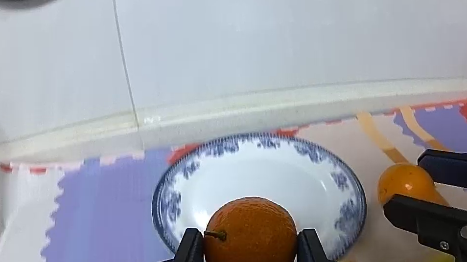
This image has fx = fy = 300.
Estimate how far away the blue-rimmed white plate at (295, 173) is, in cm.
32.3
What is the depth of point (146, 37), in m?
0.316
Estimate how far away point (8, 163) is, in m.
0.319
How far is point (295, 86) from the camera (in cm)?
40.6
